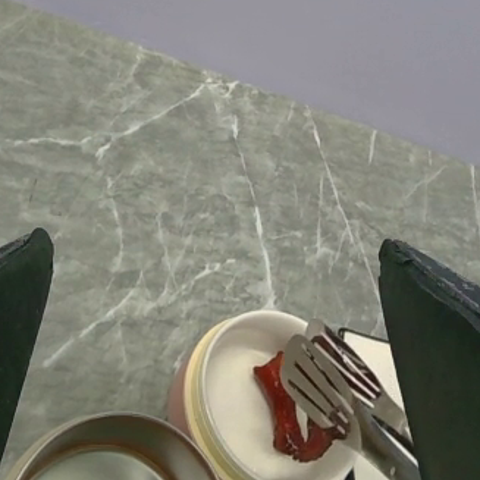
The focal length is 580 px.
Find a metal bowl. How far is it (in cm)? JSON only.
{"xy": [122, 452], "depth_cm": 31.6}
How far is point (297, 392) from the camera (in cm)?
33.3
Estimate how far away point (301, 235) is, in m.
0.509
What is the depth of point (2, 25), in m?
0.506
